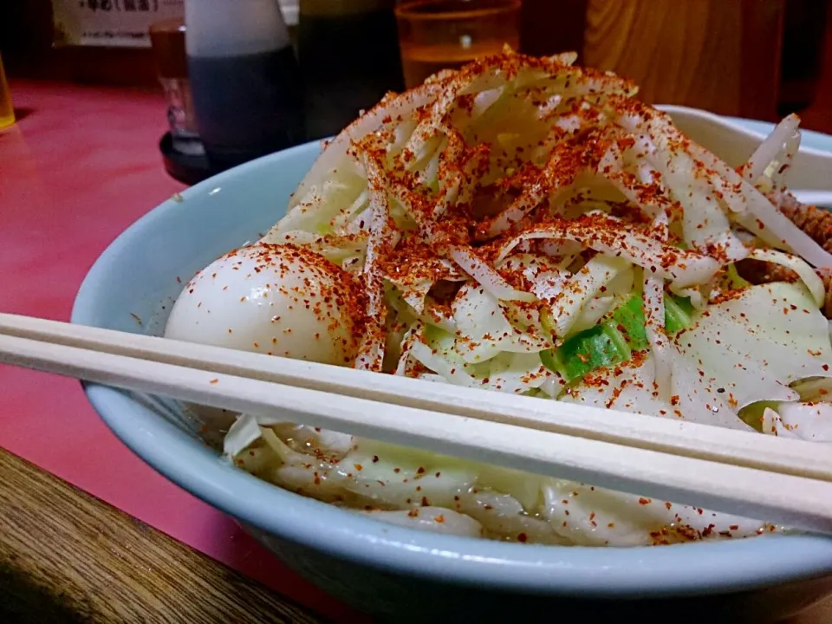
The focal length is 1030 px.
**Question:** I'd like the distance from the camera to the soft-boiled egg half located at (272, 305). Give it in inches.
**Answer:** Roughly 10.1 in from the viewpoint.

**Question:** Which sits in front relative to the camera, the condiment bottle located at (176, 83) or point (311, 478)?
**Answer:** Point (311, 478) is closest.

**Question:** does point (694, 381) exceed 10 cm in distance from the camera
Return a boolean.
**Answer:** true

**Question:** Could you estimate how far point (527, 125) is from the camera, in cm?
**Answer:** The depth is 29.4 cm.

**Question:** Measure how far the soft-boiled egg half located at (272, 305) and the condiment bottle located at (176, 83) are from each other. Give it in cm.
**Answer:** That's roughly 25.9 cm.

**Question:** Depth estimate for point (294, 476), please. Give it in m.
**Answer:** I'd say 0.231 m.

